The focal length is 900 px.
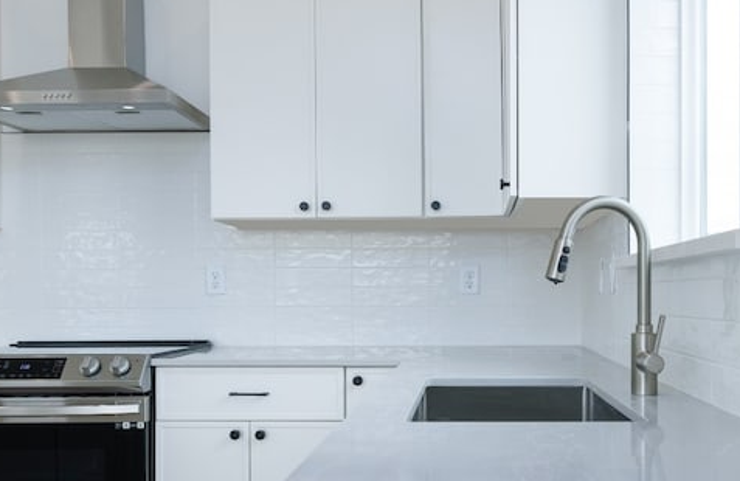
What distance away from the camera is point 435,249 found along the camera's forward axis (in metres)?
3.50

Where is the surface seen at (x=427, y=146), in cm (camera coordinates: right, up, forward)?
(20, 32, 310)

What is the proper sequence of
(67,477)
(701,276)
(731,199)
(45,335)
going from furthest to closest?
(45,335) → (67,477) → (731,199) → (701,276)

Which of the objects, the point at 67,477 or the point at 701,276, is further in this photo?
the point at 67,477

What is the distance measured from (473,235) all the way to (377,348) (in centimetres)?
58

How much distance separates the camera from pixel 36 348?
3384 mm

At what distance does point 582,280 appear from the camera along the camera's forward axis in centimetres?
346

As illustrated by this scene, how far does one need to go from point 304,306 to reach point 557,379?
4.69 ft

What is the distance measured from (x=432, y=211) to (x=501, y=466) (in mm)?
2012

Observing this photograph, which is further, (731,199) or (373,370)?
(373,370)

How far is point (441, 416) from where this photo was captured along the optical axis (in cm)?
222

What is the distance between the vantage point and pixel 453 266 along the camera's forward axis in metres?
3.50

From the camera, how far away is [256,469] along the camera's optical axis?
9.65 feet

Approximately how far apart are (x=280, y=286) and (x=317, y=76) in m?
0.86

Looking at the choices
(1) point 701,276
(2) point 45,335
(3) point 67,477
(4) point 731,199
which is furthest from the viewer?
(2) point 45,335

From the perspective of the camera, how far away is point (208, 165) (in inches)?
138

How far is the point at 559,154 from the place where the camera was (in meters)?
2.39

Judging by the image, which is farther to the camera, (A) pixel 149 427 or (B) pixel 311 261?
(B) pixel 311 261

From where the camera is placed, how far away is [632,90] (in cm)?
237

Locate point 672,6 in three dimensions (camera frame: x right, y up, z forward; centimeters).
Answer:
(77, 59, 231)

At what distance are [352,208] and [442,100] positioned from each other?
484 mm

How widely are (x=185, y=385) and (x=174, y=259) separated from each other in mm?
708

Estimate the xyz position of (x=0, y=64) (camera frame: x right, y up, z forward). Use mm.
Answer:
(-1453, 693, 3520)
